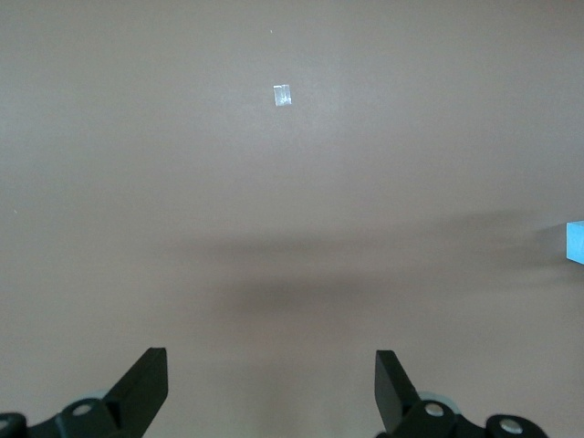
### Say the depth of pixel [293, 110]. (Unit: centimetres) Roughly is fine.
It's 54 cm away.

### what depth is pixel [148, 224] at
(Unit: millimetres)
Pixel [148, 224] sits about 574 mm away.

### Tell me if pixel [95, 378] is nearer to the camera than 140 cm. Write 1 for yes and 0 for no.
1

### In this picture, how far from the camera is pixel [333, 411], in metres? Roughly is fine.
Close to 0.64 m.

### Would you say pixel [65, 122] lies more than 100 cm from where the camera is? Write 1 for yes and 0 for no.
0

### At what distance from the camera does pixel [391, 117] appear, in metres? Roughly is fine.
Pixel [391, 117] sits about 0.54 m away.

